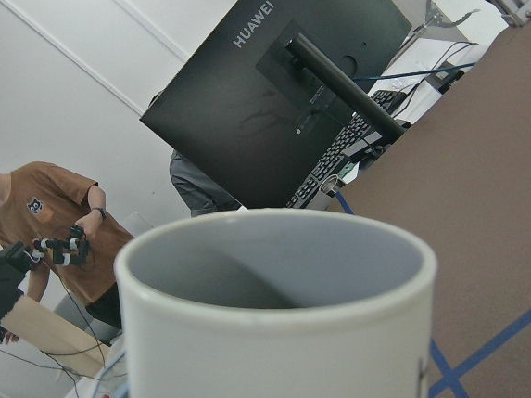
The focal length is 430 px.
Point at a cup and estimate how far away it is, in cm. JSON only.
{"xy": [256, 302], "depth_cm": 15.7}
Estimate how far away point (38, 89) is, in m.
2.536
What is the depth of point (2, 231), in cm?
203.8
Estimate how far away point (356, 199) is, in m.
0.692
